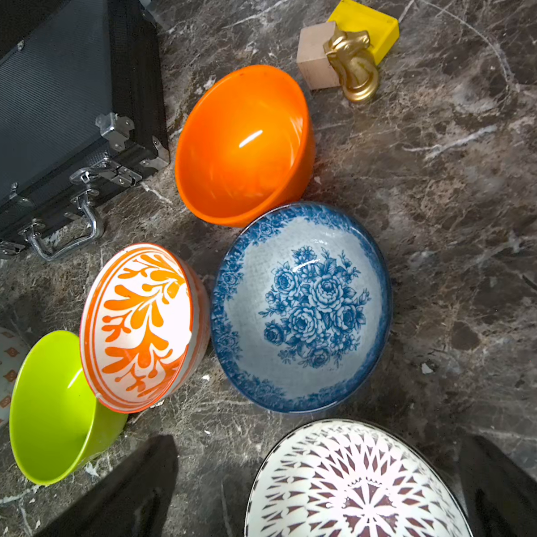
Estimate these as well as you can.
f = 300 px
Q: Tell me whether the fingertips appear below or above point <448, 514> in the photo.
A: In the photo, the fingertips are above point <448, 514>.
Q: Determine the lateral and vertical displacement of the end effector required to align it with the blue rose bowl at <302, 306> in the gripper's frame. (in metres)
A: The alignment correction needed for the blue rose bowl at <302, 306> in the gripper's frame is 0.009 metres left and 0.032 metres down.
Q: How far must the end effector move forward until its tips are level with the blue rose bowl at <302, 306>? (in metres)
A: 0.129 metres ahead.
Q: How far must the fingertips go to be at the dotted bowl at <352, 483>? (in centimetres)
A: Around 11.8 centimetres to the dotted bowl at <352, 483>.
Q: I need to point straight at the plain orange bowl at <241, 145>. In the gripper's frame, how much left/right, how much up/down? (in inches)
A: Move the gripper 2.4 inches left and 2.6 inches up.
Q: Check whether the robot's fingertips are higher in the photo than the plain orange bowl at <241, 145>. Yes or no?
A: No.
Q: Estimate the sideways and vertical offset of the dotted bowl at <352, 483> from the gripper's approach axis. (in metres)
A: To line the gripper up with the dotted bowl at <352, 483> in its own frame, it should move 0.024 metres right and 0.103 metres down.
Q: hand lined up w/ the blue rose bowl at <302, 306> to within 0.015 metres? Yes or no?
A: no
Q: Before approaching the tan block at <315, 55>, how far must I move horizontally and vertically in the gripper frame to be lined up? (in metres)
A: The sideways and vertical offset from the gripper's axis to the tan block at <315, 55> is 0.001 metres left and 0.127 metres up.
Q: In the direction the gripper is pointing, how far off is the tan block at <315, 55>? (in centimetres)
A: 22.1 centimetres ahead.
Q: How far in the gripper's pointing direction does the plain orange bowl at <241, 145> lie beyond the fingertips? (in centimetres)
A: Around 20.6 centimetres to go.
